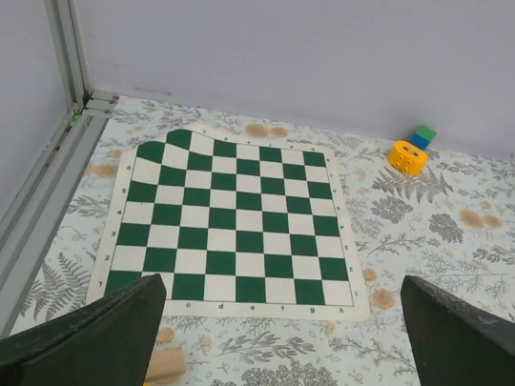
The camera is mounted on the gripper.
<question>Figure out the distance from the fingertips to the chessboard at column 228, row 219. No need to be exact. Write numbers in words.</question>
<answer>Four hundred twenty-two millimetres.</answer>
